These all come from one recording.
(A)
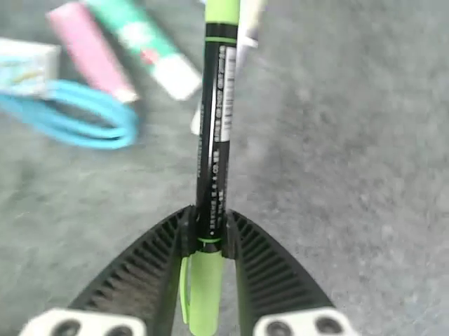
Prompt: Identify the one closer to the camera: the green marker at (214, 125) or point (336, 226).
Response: the green marker at (214, 125)

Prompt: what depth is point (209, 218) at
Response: 12.8 cm

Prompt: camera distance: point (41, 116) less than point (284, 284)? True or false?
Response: false

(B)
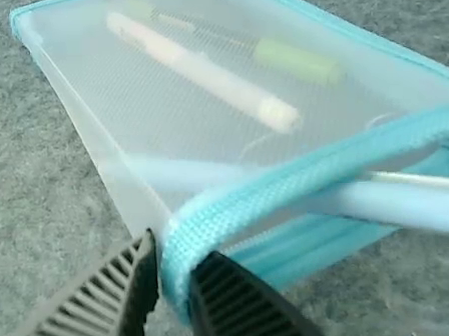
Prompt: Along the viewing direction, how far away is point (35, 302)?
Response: 18.4 cm

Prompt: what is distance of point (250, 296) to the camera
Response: 9.6 cm

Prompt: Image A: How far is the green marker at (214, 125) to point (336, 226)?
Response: 15.1 cm

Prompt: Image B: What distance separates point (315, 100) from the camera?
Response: 20.3 cm

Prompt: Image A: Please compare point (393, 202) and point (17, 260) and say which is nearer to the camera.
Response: point (17, 260)

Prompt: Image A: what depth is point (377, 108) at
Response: 22.0 cm

